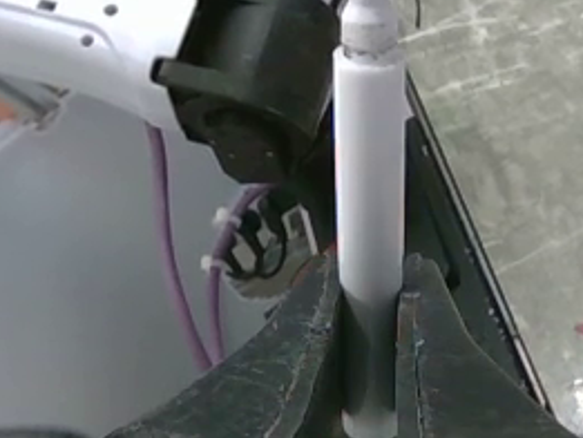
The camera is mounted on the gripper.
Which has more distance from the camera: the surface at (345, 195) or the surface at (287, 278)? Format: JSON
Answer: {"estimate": "surface at (287, 278)"}
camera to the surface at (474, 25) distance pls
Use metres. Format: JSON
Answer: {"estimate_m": 0.518}
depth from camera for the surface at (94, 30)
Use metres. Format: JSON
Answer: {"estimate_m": 0.415}
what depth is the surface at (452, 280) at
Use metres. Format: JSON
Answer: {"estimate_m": 0.444}
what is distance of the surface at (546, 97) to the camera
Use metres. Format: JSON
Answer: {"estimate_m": 0.462}
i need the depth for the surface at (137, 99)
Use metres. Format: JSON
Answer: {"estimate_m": 0.426}
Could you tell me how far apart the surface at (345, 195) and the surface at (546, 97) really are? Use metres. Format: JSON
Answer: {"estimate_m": 0.374}
